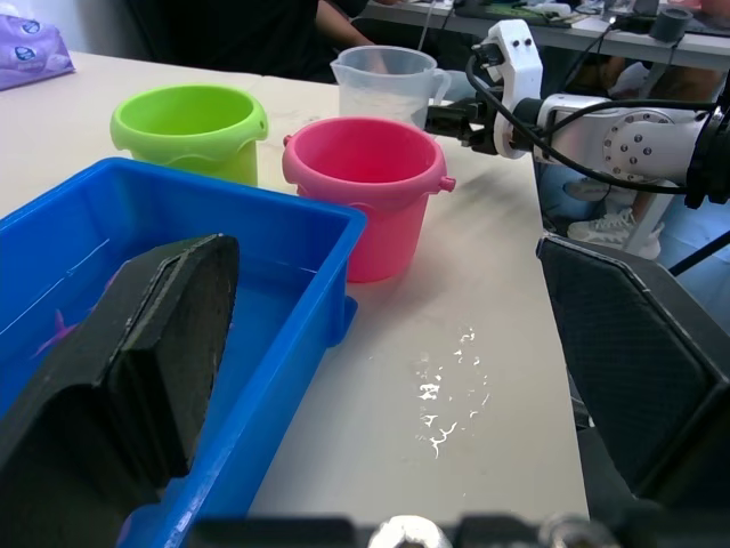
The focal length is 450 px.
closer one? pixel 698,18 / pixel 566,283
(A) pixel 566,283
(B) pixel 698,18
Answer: A
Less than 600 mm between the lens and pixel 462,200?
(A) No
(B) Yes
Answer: B
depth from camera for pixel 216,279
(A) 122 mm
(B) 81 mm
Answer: B
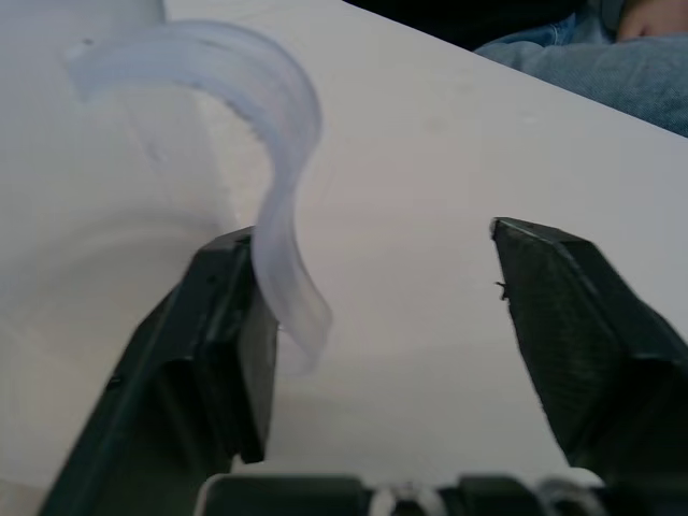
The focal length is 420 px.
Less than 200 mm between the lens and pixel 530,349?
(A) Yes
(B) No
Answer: A
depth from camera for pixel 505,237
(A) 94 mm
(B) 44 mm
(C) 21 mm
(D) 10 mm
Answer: A
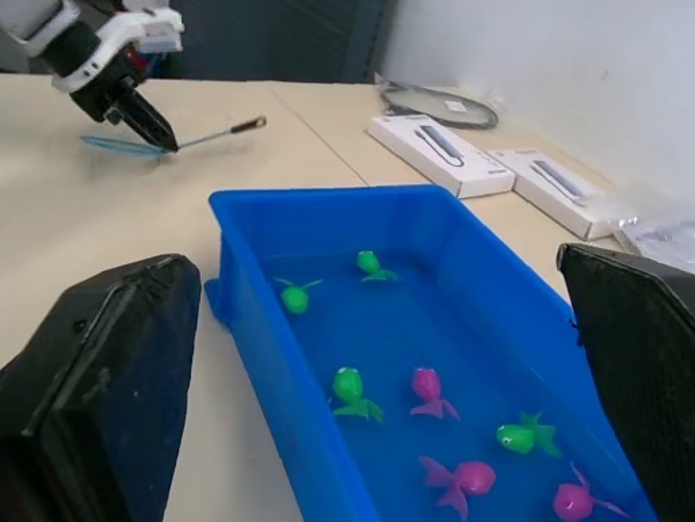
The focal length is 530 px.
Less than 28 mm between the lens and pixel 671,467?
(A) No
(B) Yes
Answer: A
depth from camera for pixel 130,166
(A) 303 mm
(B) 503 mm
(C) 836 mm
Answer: B
